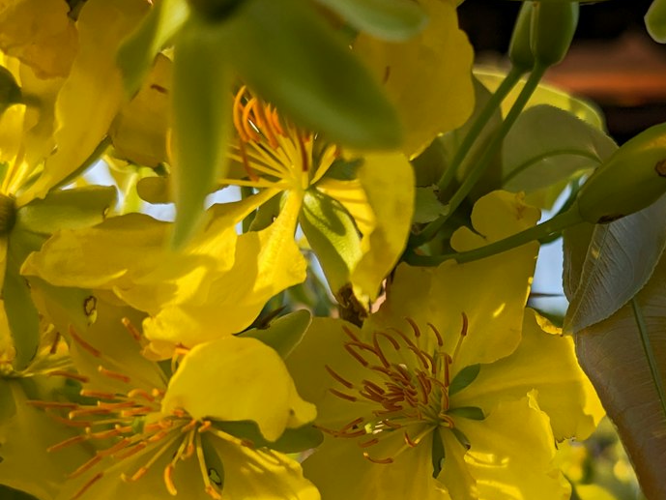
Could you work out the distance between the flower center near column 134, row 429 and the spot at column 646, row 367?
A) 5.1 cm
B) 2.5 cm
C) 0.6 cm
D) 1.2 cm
A) 5.1 cm
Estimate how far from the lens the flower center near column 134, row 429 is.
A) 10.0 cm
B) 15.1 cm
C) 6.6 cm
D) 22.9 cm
B) 15.1 cm
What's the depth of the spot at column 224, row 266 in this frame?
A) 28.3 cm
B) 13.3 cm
B) 13.3 cm
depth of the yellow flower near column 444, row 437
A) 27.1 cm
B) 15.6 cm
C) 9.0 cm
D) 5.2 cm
B) 15.6 cm
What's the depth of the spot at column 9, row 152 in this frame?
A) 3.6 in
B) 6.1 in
B) 6.1 in
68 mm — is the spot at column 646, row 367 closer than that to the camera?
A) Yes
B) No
B) No
